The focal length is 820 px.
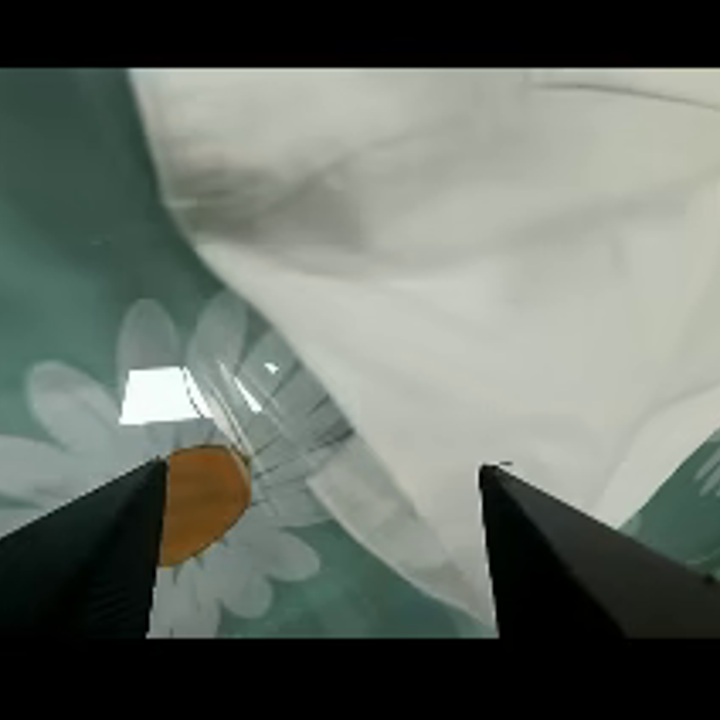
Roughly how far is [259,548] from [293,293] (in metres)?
0.080

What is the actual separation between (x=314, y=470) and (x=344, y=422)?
0.016m

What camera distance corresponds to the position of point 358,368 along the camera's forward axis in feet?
0.710

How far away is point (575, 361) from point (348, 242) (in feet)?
0.380

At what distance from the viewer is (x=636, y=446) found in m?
0.337

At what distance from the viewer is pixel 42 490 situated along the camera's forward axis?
178mm

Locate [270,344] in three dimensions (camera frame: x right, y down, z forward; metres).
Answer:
(-0.021, -0.004, 0.194)

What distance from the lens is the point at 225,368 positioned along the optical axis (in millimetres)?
191

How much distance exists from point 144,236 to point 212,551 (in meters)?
0.096

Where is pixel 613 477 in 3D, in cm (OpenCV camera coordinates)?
(10.4, 4.8, 34.0)

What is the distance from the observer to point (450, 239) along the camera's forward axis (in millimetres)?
213

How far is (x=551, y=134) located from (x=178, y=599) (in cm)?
16.0

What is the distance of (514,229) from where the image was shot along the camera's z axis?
22.5 centimetres

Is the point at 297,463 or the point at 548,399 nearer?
the point at 297,463

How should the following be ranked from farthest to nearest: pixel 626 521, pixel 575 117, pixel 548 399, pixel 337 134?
pixel 626 521
pixel 548 399
pixel 575 117
pixel 337 134

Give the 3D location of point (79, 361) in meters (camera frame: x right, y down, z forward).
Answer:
(-0.058, 0.000, 0.167)

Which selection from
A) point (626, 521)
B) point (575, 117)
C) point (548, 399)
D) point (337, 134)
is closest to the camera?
point (337, 134)

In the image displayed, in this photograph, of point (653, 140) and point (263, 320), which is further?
point (653, 140)

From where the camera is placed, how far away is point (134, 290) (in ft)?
0.544

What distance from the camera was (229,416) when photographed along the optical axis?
198 millimetres

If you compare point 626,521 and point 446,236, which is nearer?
point 446,236

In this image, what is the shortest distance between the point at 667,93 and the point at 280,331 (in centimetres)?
13.2

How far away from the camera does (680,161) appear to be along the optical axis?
0.254 meters
